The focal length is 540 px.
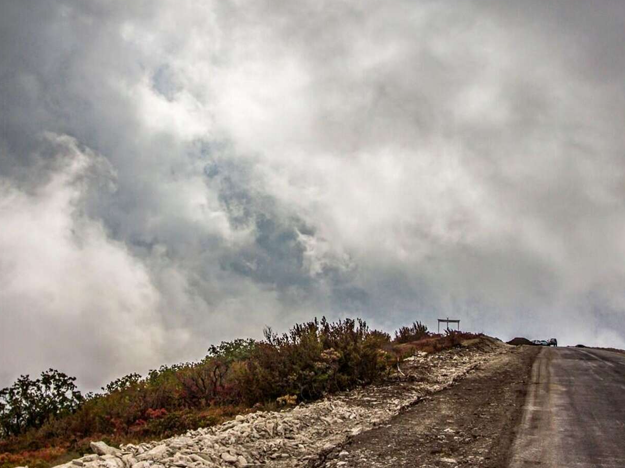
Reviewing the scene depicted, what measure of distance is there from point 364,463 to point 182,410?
19.6 ft

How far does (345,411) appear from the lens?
1141 centimetres

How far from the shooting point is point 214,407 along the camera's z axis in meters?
12.8

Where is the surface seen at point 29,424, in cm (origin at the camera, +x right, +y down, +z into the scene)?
(-694, 472, 1282)

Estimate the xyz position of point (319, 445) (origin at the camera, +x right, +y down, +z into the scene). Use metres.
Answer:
(0.07, 3.39, 8.81)

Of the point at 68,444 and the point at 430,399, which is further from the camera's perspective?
the point at 430,399

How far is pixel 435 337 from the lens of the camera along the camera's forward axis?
29808 millimetres

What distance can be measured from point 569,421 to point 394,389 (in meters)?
4.34

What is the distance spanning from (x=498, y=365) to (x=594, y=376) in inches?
127

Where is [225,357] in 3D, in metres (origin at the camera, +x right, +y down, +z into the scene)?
(-3.18, 4.50, 19.49)

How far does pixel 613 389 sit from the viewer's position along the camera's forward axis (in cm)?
1495

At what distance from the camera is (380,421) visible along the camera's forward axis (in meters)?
10.3

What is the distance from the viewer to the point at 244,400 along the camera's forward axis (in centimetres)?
1311

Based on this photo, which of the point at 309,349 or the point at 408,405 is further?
the point at 309,349

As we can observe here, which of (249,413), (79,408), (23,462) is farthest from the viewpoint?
(79,408)

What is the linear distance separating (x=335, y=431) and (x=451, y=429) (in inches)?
76.6

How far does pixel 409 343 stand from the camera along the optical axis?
85.4ft

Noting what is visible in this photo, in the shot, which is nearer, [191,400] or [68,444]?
[68,444]

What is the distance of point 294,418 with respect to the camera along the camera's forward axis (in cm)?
1027

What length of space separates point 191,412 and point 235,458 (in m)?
4.54

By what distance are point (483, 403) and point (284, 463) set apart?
5.80 m

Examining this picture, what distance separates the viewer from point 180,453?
757 cm

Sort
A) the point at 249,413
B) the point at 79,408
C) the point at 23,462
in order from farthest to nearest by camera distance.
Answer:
the point at 79,408, the point at 249,413, the point at 23,462
